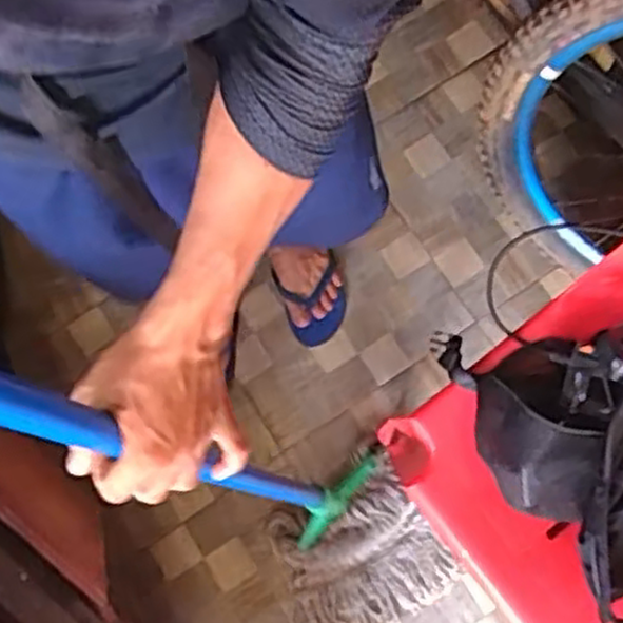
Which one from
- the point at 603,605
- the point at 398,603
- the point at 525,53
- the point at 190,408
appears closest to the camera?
the point at 190,408

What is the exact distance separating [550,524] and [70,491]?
1.817 ft

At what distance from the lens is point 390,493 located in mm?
1274

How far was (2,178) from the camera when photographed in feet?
2.212

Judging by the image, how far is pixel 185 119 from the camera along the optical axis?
2.008ft

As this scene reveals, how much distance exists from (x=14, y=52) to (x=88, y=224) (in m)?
0.286

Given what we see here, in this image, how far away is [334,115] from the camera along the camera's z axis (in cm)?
46.3

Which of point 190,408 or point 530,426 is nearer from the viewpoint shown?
point 190,408

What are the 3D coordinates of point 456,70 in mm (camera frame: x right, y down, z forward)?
(265, -441, 1422)

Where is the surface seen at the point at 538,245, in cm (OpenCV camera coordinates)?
(37.8, -11.1, 130.1)

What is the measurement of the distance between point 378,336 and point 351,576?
0.387m

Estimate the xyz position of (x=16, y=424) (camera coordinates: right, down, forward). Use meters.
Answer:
(-0.154, 0.059, 0.434)

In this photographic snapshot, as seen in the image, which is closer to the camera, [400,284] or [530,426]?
[530,426]

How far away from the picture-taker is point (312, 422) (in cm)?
137.3

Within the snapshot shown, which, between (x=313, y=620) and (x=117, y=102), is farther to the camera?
(x=313, y=620)

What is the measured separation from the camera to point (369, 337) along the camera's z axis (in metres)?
1.366

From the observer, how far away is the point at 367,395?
134.6 cm

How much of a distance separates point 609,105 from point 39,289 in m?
1.038

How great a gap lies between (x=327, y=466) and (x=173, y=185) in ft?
2.511

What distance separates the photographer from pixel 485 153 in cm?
117.3

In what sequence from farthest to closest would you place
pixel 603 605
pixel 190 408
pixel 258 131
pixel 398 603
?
pixel 398 603 → pixel 603 605 → pixel 190 408 → pixel 258 131

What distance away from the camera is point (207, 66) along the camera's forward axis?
0.528m

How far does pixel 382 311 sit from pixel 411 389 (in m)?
0.143
